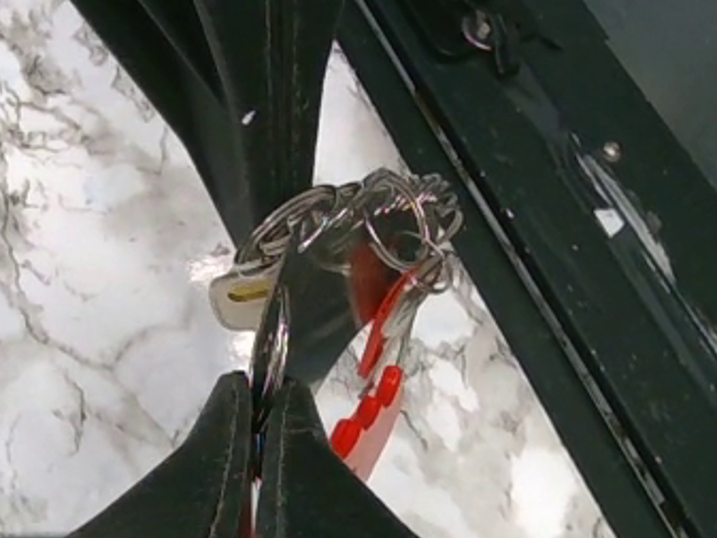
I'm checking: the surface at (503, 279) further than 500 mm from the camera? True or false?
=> false
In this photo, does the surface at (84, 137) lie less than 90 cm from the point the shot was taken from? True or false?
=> true
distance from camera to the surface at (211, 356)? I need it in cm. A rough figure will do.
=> 36
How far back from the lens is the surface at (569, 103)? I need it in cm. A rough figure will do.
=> 47
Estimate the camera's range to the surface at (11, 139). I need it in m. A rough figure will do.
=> 0.38
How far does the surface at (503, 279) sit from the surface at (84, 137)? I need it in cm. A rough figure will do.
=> 22
